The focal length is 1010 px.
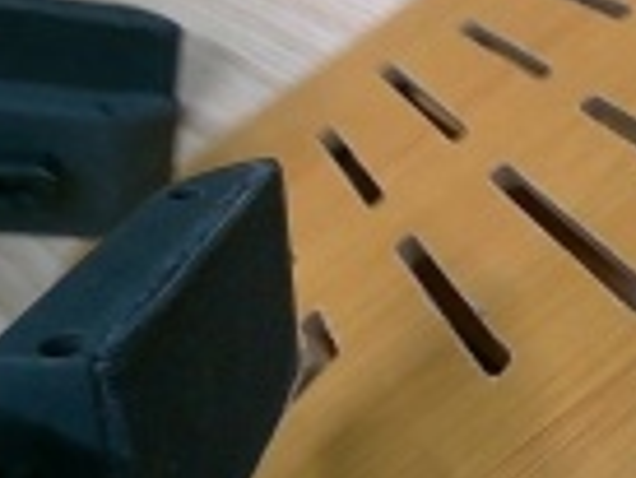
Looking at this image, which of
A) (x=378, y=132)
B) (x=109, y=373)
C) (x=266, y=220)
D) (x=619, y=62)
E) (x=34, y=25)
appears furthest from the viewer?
(x=34, y=25)

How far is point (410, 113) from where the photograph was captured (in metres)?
0.162

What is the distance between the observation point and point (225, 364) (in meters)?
0.084

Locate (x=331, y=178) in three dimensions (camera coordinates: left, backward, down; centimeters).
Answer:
(-0.3, -16.2, -0.9)

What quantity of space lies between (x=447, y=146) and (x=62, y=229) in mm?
67

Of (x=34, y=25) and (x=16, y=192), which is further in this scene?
(x=34, y=25)

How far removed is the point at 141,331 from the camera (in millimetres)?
71

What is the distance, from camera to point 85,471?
7.0cm

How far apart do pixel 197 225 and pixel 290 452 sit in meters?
0.031

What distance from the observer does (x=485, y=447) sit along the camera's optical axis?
8.8 cm

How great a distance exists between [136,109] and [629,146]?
0.089 metres

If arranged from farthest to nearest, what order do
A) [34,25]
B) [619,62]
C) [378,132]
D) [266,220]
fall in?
[34,25]
[378,132]
[619,62]
[266,220]

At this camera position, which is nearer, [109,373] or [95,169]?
[109,373]

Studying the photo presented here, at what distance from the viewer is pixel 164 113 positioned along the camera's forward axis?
175mm

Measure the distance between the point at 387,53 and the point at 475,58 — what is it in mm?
24

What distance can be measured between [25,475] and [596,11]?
110 mm

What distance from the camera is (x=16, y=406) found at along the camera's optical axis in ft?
0.228

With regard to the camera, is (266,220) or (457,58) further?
(457,58)

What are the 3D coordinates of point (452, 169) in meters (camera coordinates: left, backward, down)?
(-0.018, -0.135, -0.009)

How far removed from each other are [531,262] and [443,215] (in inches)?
0.97

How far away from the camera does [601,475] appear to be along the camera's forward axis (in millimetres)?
79

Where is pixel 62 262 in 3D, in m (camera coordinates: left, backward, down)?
(0.046, -0.207, 0.004)

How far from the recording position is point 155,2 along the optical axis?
0.806ft
